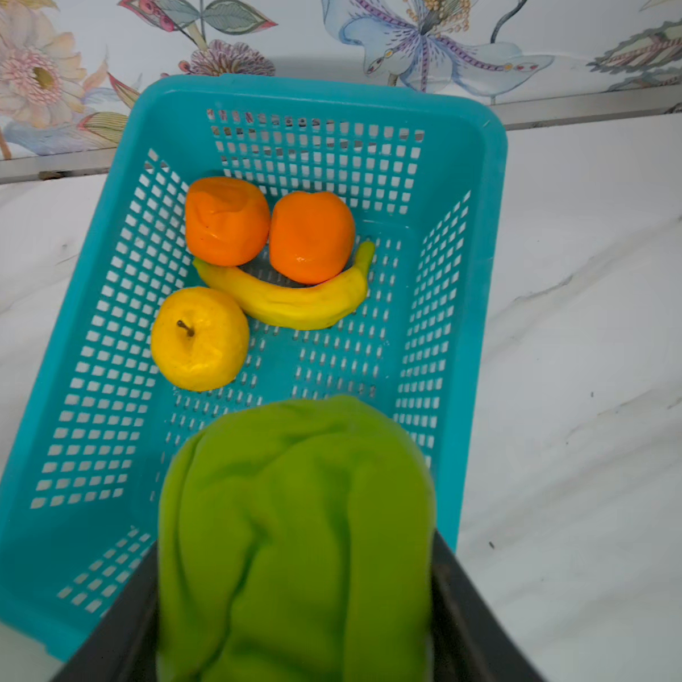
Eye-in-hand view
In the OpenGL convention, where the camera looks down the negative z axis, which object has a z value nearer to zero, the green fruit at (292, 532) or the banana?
The green fruit.
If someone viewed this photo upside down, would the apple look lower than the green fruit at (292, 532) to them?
Yes.
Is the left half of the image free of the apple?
No.
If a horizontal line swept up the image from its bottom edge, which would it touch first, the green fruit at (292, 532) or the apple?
The green fruit.
